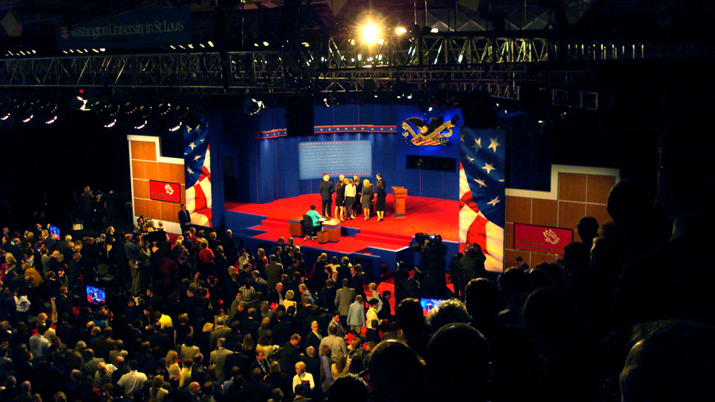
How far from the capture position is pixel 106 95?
14.4m

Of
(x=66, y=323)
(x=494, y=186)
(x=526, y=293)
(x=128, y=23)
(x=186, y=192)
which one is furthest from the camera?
(x=186, y=192)

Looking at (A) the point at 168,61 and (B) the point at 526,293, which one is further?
(A) the point at 168,61

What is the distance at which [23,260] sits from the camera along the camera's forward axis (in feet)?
40.4

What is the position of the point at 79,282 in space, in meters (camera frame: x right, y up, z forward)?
(-5.12, -1.50, 11.70)

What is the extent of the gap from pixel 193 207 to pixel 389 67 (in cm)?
871

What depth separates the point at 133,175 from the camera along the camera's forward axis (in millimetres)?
18578

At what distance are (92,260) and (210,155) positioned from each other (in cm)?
548

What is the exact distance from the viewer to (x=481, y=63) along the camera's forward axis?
1019 centimetres

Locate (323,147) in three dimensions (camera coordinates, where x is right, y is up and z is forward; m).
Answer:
(-1.09, 1.74, 20.56)

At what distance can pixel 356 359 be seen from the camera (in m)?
3.93

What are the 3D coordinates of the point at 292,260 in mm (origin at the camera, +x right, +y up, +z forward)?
(-1232, -1141, 12078)

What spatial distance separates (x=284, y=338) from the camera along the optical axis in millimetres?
8477

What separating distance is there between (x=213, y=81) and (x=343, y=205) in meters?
5.19

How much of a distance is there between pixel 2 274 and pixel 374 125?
40.6 feet

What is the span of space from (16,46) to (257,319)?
44.5 feet

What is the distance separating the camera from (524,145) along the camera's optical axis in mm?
14211

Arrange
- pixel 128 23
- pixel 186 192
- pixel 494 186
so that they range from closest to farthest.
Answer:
pixel 128 23 < pixel 494 186 < pixel 186 192

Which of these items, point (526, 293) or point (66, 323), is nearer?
point (526, 293)

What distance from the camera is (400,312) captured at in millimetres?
3080

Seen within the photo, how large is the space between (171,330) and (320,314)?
212 cm

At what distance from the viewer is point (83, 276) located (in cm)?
1166

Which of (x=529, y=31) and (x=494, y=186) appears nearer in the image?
(x=529, y=31)
